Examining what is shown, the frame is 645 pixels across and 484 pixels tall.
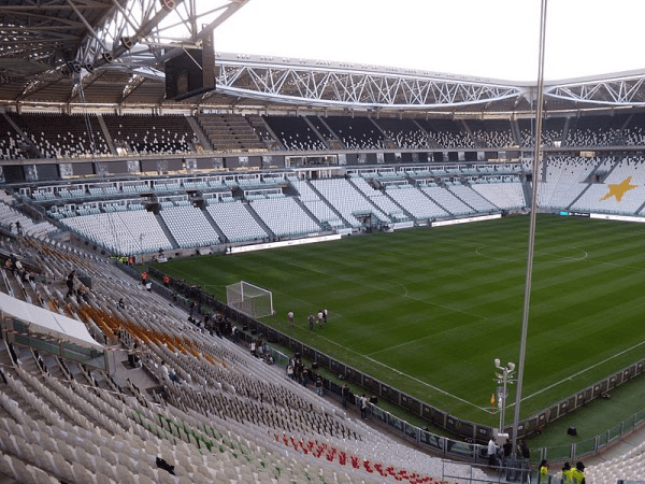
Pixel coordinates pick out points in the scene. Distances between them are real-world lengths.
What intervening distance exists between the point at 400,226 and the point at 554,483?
46.8m

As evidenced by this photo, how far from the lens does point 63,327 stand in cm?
1416

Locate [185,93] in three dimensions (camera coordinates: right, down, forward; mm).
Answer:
(-4754, -5164, 19000)

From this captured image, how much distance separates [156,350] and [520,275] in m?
26.0

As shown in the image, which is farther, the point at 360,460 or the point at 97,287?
the point at 97,287

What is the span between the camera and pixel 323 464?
1237 centimetres

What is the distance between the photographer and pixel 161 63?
21609mm

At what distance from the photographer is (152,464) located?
27.0 feet

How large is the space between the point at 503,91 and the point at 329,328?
51053 mm

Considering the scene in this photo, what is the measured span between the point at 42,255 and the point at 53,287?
7853 mm

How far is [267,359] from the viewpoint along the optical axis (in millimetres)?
23781

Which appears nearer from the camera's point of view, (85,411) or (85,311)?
(85,411)

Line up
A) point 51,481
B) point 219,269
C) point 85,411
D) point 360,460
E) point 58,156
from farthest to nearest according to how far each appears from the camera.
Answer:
point 58,156 > point 219,269 > point 360,460 > point 85,411 > point 51,481

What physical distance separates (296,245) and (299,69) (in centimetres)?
1585

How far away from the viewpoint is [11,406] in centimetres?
894

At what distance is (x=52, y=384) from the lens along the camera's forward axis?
11.6 meters

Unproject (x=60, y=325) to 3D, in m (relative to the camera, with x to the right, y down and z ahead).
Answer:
(-6.79, 2.16, 14.22)

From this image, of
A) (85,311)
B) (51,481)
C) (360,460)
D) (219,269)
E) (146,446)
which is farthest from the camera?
(219,269)

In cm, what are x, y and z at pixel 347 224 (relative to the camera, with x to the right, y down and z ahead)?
(262, -184, 5681)

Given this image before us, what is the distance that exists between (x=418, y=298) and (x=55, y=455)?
26.4 m

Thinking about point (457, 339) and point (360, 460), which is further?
point (457, 339)

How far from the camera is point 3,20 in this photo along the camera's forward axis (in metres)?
22.4

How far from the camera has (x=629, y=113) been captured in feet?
241
